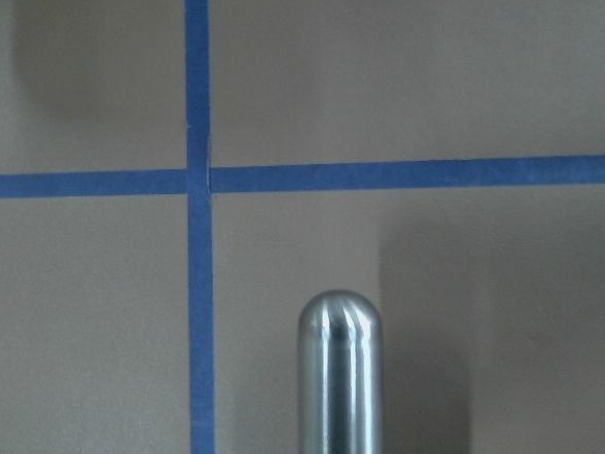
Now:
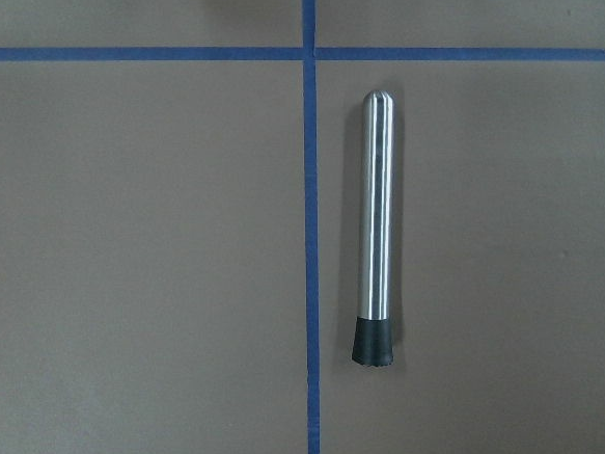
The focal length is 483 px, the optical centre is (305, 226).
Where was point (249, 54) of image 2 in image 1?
[89, 185]
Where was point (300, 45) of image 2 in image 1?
[182, 165]
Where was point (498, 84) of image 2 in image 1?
out of view
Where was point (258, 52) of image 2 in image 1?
[106, 181]
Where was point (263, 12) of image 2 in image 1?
[113, 107]
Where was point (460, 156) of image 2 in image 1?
[529, 399]
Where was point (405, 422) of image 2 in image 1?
out of view
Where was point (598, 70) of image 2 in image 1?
out of view
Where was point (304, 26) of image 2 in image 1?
[189, 128]
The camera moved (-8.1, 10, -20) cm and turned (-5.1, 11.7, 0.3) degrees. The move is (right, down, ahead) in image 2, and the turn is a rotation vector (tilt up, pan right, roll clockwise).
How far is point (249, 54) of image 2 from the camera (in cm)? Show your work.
Same point in image 1: (89, 185)
Lens distortion: small
Without the rotation = (89, 185) rotated by (5.1, -11.7, -0.3) degrees = (-48, 135)
Disparity in x = -48 - 249 = -297 px
Pixels from centre = -48 - 305 = -353 px
Depth = (focal length · move right - pixels from centre · move ahead) / disparity = (483 · (-8.1) - (-353) · (-20)) / (-297) = (-3912.3 - 7060) / (-297) = -10972.3 / (-297) = 36.9 cm
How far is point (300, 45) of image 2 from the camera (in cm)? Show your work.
Same point in image 1: (182, 165)
Lens distortion: small
Without the rotation = (182, 165) rotated by (5.1, -11.7, -0.3) degrees = (66, 115)
Disparity in x = 66 - 300 = -234 px
Pixels from centre = 66 - 305 = -239 px
Depth = (focal length · move right - pixels from centre · move ahead) / disparity = (483 · (-8.1) - (-239) · (-20)) / (-234) = (-3912.3 - 4780) / (-234) = -8692.3 / (-234) = 37.1 cm
